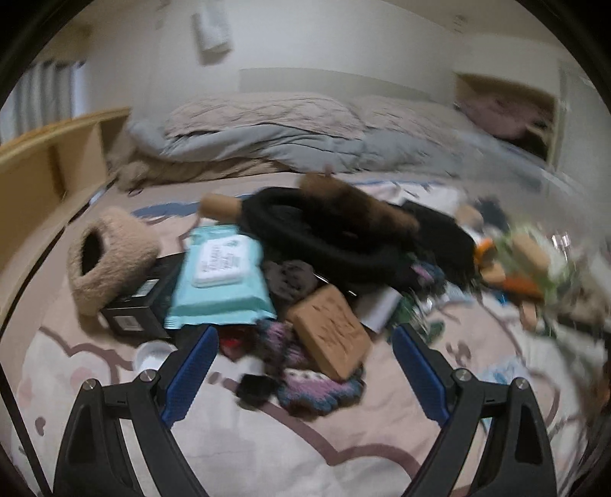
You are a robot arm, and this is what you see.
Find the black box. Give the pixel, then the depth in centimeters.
(137,306), 17.0 cm
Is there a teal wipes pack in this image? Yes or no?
yes
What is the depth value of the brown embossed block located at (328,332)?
18.9 cm
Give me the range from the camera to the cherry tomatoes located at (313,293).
I can't see the cherry tomatoes here.
